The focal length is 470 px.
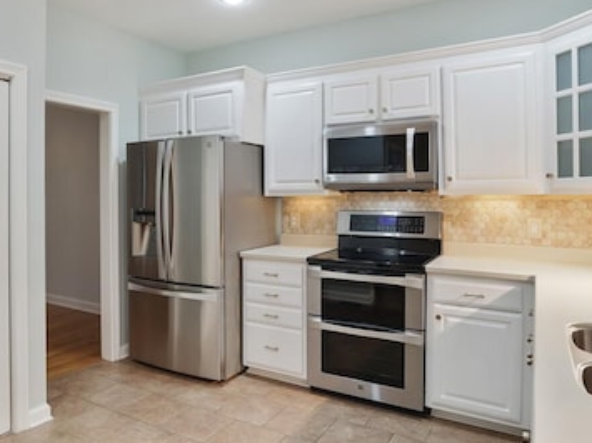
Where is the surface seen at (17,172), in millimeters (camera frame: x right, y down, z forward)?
(-1583, -279, 2482)

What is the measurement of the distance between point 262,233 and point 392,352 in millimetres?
1355

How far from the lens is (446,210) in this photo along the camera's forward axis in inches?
136

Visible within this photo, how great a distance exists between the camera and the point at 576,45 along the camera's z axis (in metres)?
2.64

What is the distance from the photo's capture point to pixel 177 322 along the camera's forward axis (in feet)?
11.3

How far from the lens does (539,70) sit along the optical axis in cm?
289

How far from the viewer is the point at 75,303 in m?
5.59

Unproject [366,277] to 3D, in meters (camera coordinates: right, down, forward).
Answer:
(0.43, 0.35, 3.08)

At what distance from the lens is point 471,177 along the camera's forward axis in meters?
3.09

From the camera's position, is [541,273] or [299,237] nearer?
[541,273]

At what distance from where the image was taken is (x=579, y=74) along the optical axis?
265cm

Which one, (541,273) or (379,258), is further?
(379,258)

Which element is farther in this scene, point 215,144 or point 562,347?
point 215,144

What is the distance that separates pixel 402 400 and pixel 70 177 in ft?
15.1

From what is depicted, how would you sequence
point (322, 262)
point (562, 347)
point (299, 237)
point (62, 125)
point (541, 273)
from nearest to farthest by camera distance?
point (562, 347), point (541, 273), point (322, 262), point (299, 237), point (62, 125)

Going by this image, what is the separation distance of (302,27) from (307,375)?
8.87 ft

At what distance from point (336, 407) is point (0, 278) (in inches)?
86.0

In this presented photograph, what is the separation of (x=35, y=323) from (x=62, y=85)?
170 cm

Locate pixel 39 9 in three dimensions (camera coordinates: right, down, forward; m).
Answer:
(-1.53, -1.27, 2.59)

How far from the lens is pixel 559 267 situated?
2.96m

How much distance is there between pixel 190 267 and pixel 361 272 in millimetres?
1210

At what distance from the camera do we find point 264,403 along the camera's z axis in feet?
10.2

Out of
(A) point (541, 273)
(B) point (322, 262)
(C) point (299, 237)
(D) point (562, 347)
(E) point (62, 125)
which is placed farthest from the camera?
(E) point (62, 125)
